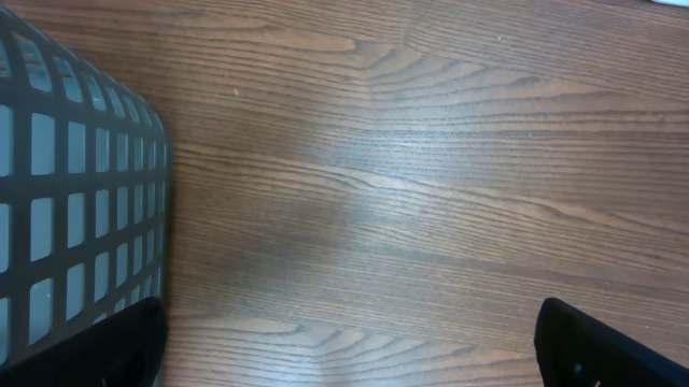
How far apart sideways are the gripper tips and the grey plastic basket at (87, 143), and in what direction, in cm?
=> left 13.2cm
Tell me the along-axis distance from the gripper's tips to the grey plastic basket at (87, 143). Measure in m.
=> 0.100m
